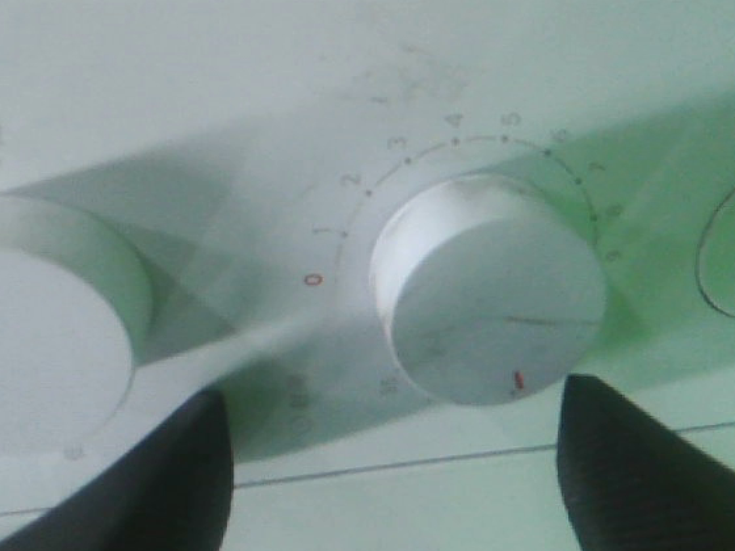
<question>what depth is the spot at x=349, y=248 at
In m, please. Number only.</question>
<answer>0.112</answer>
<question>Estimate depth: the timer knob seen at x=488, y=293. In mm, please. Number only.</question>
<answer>101</answer>
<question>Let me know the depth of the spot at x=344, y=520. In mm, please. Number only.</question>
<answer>143</answer>
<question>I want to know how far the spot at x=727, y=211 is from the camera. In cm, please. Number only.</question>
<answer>11.8</answer>
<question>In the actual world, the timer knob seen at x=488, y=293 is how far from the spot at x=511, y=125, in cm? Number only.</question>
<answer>2.7</answer>
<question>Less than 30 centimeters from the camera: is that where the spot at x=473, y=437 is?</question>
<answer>yes</answer>
